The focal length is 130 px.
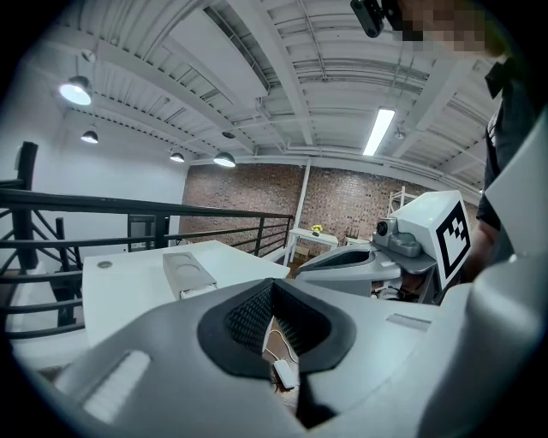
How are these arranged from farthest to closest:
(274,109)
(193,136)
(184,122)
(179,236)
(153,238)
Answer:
(193,136)
(184,122)
(274,109)
(179,236)
(153,238)

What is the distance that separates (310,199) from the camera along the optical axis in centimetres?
311.2

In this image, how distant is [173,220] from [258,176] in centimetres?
412.3

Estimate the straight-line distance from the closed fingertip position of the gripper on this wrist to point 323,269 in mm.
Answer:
42

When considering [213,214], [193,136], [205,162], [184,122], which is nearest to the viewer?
[213,214]

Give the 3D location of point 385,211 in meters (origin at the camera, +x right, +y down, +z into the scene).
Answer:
(2.614, -0.102, 2.477)

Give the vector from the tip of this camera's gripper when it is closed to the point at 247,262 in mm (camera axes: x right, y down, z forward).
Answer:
(-152, 202, 575)

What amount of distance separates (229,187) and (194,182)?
199.2 cm

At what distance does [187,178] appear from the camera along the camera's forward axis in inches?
197.21

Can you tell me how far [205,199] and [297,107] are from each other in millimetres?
4245

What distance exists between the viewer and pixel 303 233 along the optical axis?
2.197 meters

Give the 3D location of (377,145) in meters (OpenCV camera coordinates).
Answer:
(1.588, -1.098, 1.530)

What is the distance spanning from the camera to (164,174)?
12.775 feet

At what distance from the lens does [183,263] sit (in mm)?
392

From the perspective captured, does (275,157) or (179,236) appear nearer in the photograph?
(179,236)

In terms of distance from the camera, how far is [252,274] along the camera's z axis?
56.5 centimetres

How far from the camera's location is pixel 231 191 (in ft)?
13.423

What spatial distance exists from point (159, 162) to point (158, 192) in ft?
3.714

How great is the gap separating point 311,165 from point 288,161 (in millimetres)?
645

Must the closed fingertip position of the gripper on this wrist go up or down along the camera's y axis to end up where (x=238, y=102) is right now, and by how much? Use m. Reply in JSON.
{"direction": "up", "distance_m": 2.111}

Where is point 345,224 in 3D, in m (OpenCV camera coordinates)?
(1.666, 0.198, 2.789)

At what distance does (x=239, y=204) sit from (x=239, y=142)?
1.825 meters

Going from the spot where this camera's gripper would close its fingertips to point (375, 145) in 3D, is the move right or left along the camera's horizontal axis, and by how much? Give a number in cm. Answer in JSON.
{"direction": "right", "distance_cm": 155.8}

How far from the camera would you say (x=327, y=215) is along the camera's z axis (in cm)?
294.9

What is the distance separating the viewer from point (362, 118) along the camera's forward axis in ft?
5.562

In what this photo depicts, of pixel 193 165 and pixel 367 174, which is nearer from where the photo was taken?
pixel 367 174
